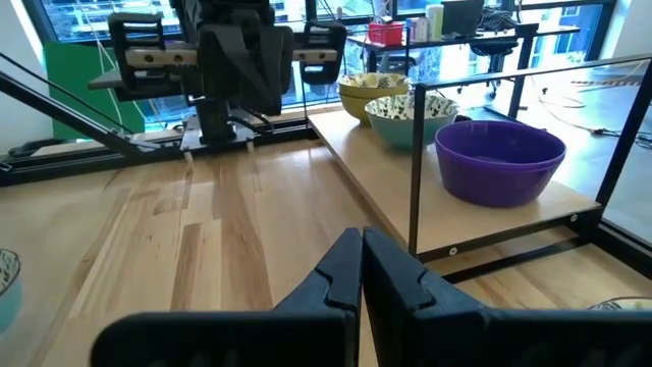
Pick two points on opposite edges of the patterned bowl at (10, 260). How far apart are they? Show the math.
True size ≈ 6.1 cm
Edge pixels: (11, 251), (11, 324)
Size in pixels = 324 − 251 = 73 px
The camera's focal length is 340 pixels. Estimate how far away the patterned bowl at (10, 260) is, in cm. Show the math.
Depth = focal length × true size / size in pixels = 340 × 6.1 / 73 = 28.4 cm
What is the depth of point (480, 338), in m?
0.037
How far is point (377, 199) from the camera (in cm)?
34.2
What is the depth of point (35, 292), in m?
0.318
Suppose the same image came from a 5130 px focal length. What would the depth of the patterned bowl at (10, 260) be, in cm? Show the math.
Depth = focal length × true size / size in pixels = 5130 × 6.1 / 73 = 428.7 cm
